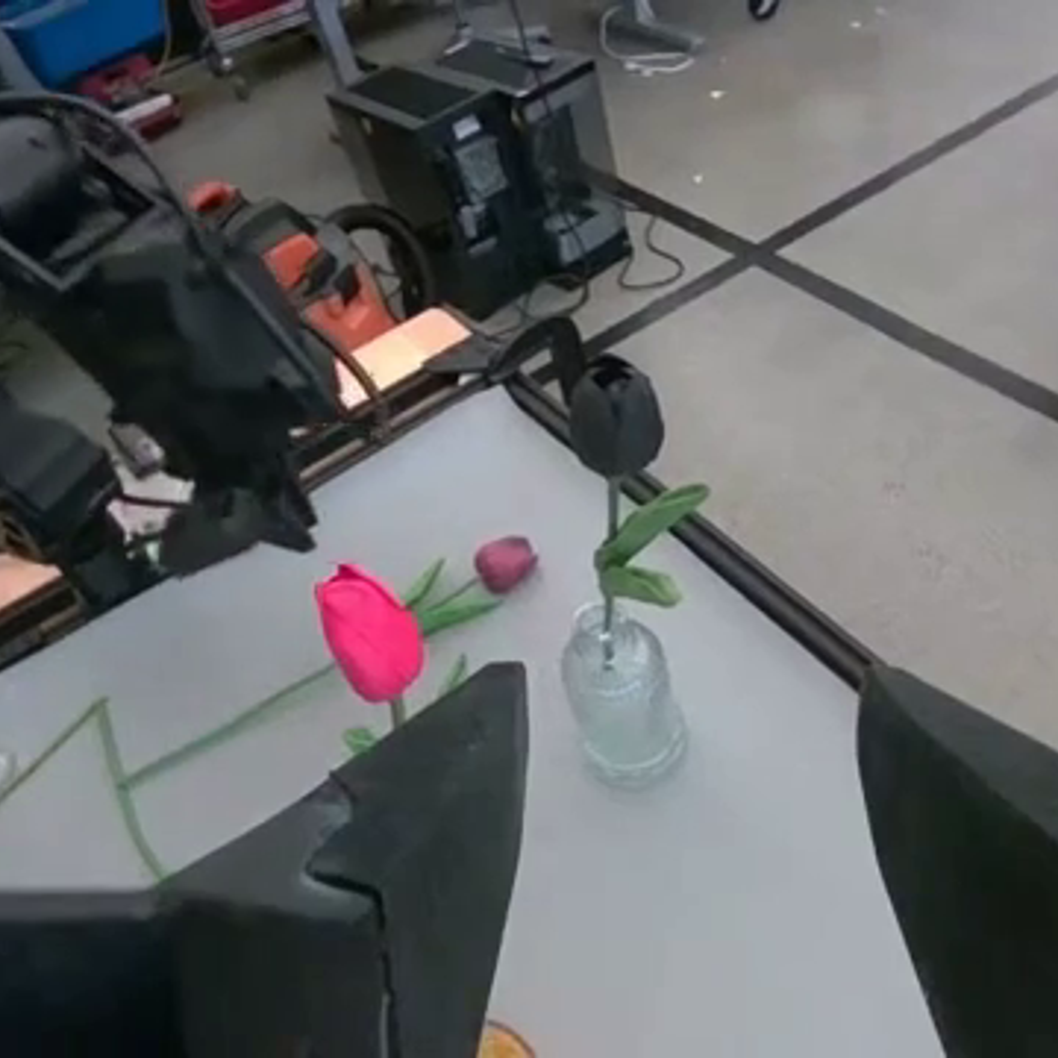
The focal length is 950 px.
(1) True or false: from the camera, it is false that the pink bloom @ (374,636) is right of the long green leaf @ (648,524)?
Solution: True.
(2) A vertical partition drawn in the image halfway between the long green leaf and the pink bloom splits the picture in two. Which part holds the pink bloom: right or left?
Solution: Left.
